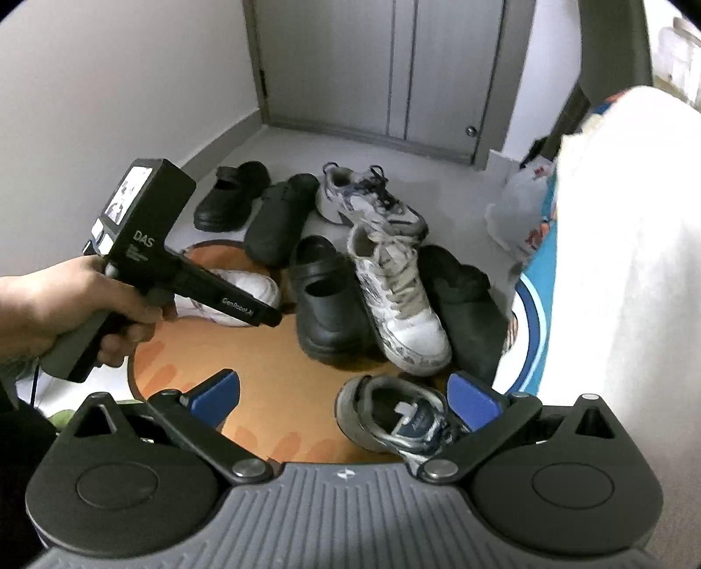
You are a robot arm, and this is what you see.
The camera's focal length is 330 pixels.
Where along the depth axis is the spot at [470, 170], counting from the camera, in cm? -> Roughly 86.8cm from the viewpoint.
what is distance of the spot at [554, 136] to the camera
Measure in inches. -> Somewhere near 25.2in.
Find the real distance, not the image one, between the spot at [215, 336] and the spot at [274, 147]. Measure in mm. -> I get 652mm.
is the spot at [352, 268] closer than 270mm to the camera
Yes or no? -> No
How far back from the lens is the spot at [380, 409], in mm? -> The spot at [380, 409] sits about 393mm away.
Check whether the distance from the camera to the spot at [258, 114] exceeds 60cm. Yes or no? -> Yes
